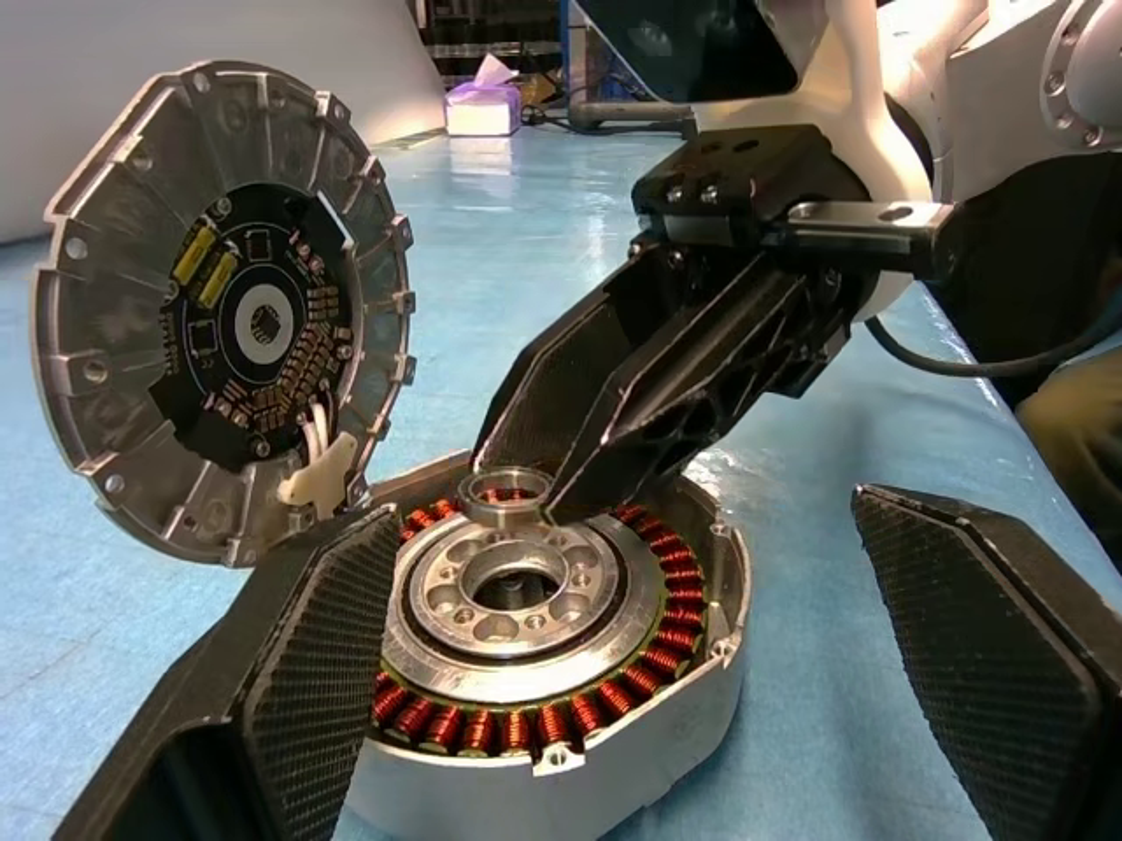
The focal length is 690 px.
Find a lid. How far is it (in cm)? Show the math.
Location: (223, 298)
Endpoints: (222, 62), (222, 561)
Span in the image = 561 − 62 = 499 px
True span ≈ 8.4 cm
Distance = focal length × true span / span in the image = 690 × 8.4 / 499 = 11.6 cm
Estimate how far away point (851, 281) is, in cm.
14.1
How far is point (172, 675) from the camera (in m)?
0.064
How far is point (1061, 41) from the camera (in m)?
0.174
